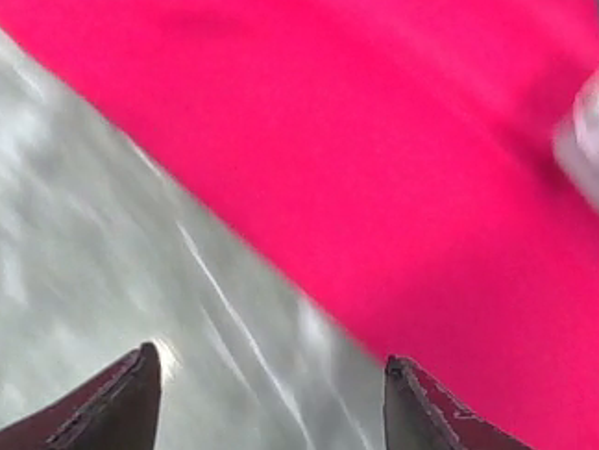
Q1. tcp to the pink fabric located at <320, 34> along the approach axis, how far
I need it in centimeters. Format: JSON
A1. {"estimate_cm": 22.0}

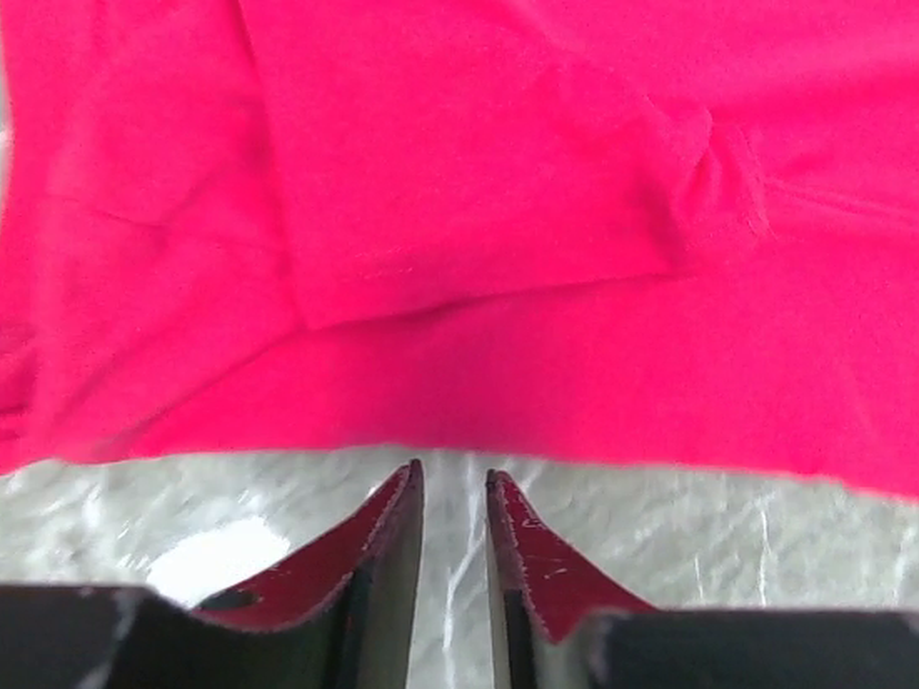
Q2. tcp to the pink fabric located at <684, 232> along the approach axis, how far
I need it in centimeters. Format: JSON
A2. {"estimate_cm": 10.1}

